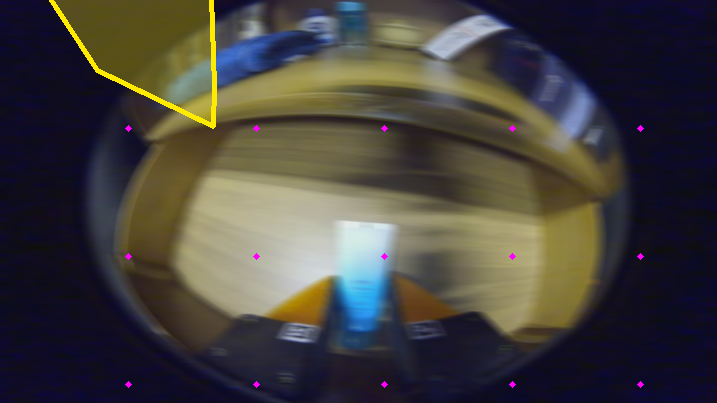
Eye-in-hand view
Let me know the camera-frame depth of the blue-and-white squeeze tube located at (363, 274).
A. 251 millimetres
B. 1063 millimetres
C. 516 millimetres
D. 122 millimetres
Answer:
D
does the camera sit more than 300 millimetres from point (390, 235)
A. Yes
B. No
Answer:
B
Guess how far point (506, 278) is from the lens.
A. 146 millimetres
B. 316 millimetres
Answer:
A
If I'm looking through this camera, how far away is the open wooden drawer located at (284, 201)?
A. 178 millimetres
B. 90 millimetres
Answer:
A
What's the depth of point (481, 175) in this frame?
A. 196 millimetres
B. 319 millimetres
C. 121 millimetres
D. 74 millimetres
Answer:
A
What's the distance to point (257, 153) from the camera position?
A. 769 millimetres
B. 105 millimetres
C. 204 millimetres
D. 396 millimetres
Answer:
C
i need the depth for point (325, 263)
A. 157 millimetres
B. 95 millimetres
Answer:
A
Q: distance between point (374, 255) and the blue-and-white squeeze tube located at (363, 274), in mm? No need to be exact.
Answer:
18 millimetres.
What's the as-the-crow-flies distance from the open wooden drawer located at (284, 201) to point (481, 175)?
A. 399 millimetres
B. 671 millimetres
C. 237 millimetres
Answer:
C
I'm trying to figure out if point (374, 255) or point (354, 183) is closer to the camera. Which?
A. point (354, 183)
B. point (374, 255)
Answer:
B
